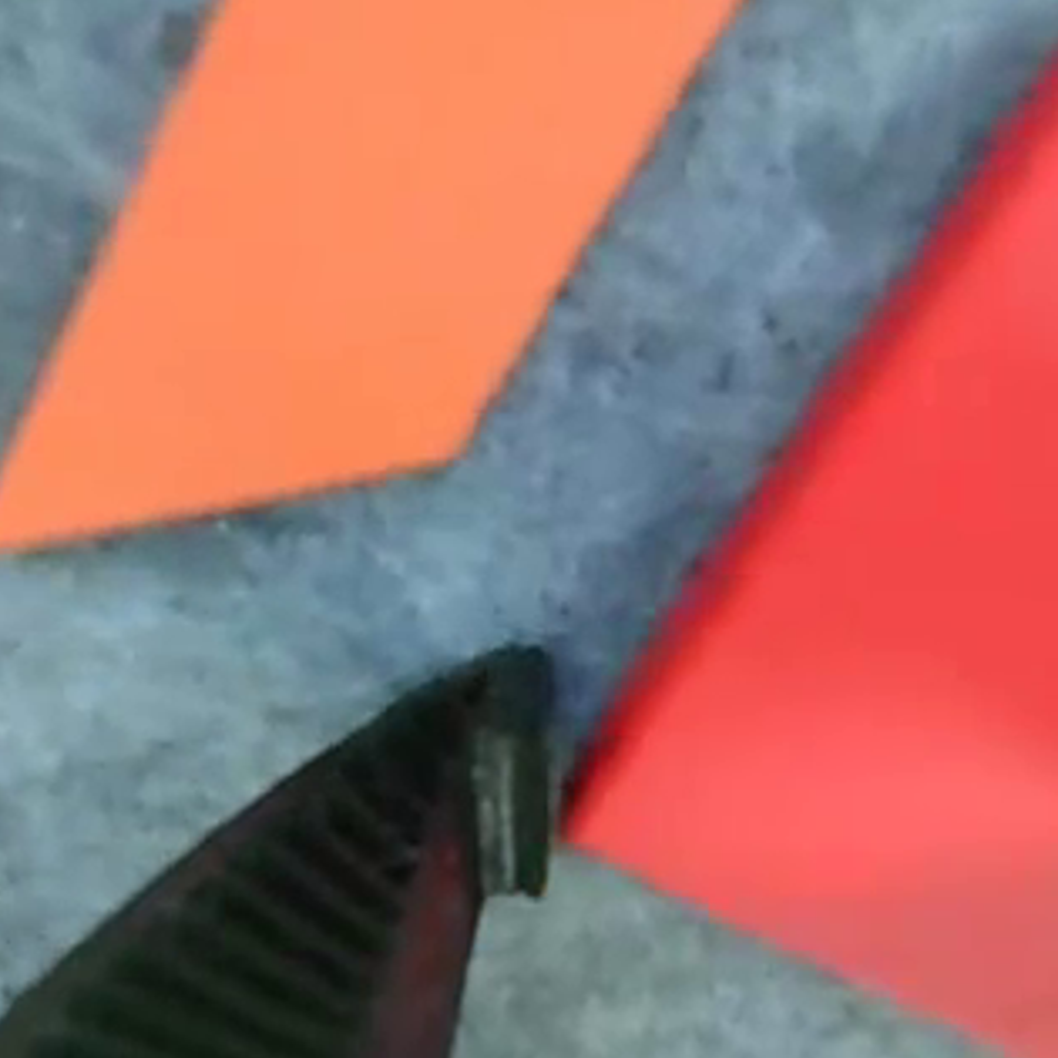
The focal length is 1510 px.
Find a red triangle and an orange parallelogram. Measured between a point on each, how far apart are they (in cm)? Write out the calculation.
Red triangle: pixel (925, 740), depth ≈ 10.6 cm
Orange parallelogram: pixel (441, 68), depth ≈ 8.7 cm
Gap in the image plane ≈ 5.3 cm
Depth gap = 10.6 - 8.7 = 1.9 cm
Distance = sqrt(gap in the image plane^2 + depth gap^2) = sqrt(5.3^2 + 1.9^2) = 5.6 cm
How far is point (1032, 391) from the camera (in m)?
0.095
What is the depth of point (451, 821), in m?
0.104
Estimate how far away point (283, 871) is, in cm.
9.4
